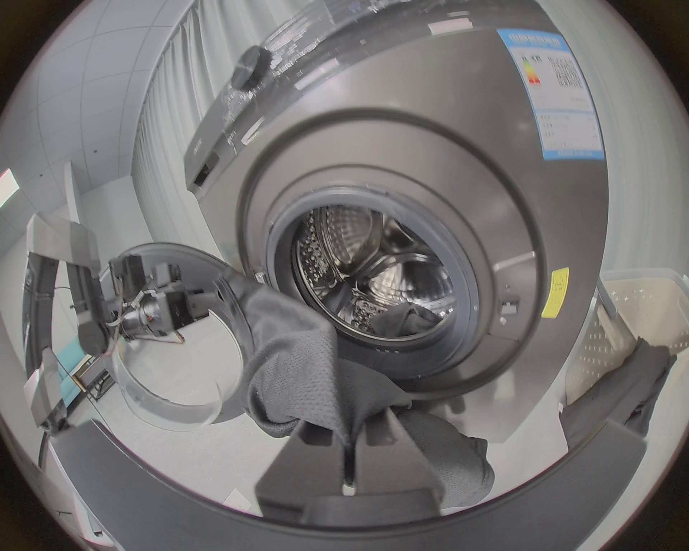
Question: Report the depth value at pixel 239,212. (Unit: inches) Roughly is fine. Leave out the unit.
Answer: 10

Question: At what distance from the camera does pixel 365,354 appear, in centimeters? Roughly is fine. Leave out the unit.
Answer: 36

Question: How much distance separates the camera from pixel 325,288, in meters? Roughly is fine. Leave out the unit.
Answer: 0.60

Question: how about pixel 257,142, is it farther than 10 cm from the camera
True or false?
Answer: true

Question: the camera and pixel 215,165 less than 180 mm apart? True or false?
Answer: false

